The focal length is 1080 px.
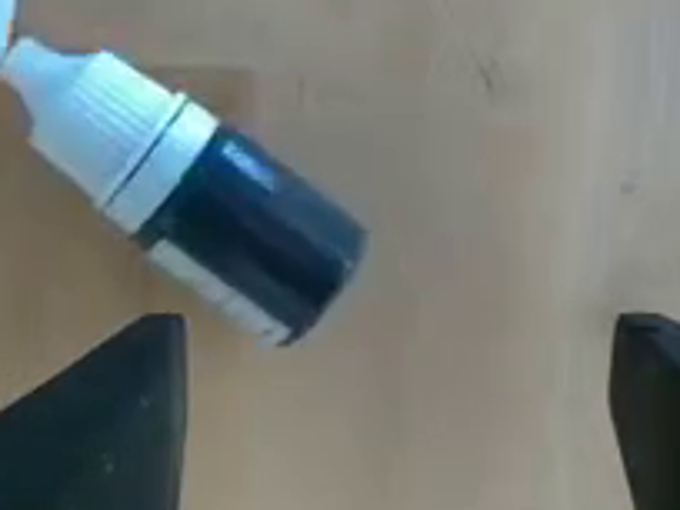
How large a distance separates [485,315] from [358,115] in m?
0.033

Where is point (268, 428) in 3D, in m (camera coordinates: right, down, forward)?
(-0.010, 0.023, 0.149)

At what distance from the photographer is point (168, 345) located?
0.099 meters

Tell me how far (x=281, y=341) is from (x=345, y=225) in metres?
0.017

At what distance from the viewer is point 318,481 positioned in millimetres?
151

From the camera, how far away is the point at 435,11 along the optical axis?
5.78 inches

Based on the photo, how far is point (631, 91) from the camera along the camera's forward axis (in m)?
0.154

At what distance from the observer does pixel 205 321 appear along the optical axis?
146mm

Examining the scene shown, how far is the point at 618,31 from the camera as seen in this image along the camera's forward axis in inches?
5.99

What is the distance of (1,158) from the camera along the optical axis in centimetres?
13.8

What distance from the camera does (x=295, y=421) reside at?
0.150m

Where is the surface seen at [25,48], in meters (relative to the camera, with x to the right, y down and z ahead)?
(-0.037, -0.024, 0.126)

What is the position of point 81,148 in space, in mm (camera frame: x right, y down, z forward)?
(-30, -13, 125)

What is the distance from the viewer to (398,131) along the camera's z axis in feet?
0.485

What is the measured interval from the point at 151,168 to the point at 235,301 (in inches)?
0.76

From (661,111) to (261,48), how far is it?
0.058m
